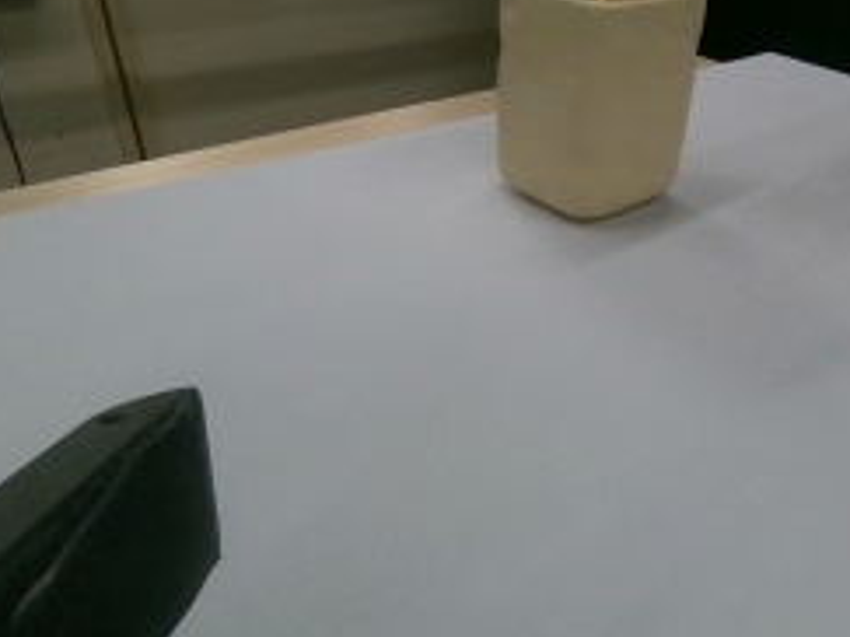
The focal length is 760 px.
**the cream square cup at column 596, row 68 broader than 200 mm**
No.

